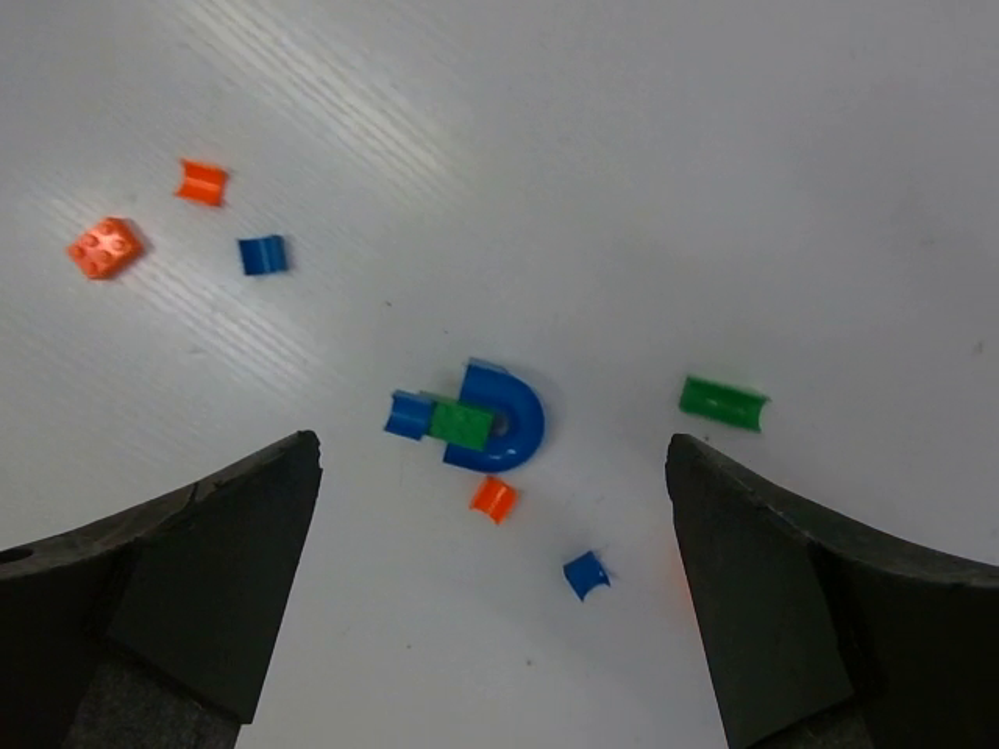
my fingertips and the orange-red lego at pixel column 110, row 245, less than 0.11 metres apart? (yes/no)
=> No.
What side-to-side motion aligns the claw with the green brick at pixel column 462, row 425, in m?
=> 0.015 metres to the left.
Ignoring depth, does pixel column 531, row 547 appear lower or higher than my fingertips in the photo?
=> Lower.
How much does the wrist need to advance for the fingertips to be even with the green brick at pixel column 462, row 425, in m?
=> Approximately 0.060 metres.
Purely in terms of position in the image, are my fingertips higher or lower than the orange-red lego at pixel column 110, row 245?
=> Lower.
